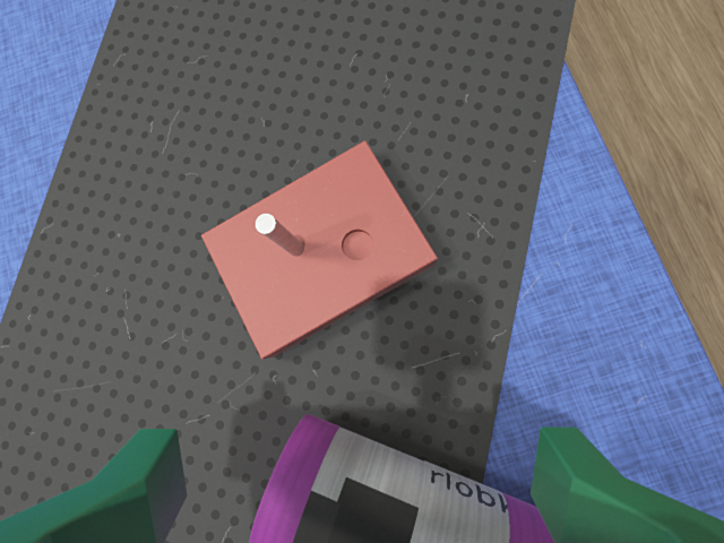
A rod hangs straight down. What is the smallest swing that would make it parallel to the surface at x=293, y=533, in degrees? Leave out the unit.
79
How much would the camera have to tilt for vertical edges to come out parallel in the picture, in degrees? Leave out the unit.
79
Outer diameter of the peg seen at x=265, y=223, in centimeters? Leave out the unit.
0.7
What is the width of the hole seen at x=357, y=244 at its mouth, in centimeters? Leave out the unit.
1.5
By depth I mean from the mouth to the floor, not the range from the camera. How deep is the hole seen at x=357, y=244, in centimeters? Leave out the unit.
0.4
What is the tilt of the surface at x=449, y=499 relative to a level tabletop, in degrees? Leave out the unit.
56
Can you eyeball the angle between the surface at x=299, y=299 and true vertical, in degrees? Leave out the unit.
90
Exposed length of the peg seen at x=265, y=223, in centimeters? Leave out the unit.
4.3
